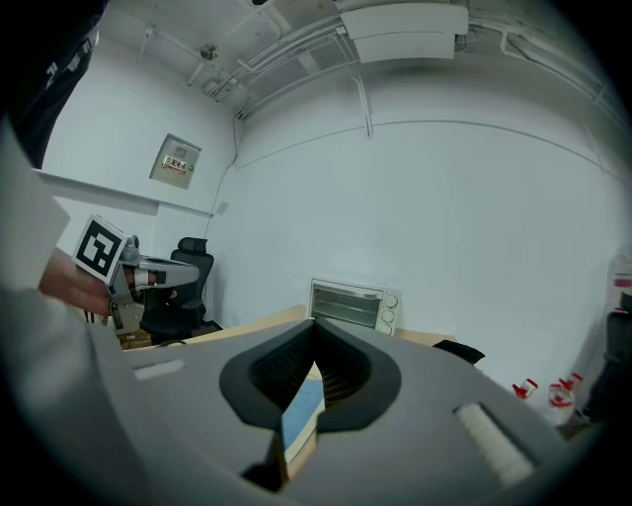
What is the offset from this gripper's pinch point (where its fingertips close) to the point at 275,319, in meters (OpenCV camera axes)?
(-0.215, 0.327, 0.620)

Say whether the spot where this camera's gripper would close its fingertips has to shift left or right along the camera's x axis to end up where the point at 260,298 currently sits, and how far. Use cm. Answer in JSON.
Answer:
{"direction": "left", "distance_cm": 49.3}

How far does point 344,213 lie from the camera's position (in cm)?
95.0

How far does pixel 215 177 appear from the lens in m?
1.54

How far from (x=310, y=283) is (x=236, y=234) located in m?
1.17

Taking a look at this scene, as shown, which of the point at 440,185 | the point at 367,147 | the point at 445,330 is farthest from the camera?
the point at 367,147

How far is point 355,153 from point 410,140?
0.40 m

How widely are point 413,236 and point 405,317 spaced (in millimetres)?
455

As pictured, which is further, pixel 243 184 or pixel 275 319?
pixel 243 184

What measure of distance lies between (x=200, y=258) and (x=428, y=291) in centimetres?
182.9

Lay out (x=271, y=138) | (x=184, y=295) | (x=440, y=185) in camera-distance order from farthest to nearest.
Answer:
(x=271, y=138) > (x=184, y=295) > (x=440, y=185)

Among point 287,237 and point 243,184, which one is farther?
point 243,184

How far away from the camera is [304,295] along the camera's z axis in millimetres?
1023

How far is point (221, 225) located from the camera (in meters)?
1.67

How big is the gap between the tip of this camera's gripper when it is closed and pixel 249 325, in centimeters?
67.6

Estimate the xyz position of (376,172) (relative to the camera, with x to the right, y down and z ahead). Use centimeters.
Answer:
(38.5, -48.6, 87.3)

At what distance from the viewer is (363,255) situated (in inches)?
34.13

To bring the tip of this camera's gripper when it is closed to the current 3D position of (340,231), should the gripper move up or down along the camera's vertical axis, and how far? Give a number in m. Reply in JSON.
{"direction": "up", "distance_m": 0.155}

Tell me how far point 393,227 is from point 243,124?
245.7cm

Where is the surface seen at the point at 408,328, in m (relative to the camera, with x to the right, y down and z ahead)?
(0.513, 0.457, 0.706)

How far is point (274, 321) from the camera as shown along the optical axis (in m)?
0.71

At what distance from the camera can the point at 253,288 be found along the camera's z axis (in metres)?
1.28

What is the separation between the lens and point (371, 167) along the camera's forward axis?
89.0 centimetres

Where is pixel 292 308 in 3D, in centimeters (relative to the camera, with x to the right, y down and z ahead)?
(-15.9, 39.9, 92.4)

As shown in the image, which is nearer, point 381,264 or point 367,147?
point 381,264

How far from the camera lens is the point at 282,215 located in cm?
119.2

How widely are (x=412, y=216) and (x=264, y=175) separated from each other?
53.55 inches
